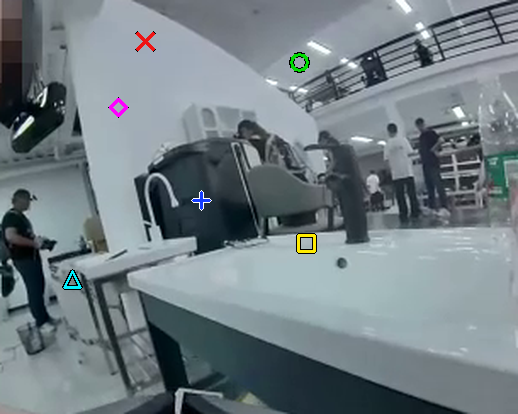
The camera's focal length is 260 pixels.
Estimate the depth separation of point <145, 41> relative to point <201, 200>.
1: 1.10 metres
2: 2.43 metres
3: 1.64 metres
1
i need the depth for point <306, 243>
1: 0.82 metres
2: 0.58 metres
2
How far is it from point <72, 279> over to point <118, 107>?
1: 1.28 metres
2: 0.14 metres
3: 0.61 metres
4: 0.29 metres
1
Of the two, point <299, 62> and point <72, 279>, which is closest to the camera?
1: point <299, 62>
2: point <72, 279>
2
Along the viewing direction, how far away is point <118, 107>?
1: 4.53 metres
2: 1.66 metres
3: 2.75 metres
2
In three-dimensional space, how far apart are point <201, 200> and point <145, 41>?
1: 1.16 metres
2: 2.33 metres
2
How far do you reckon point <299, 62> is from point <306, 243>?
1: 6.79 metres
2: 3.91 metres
1
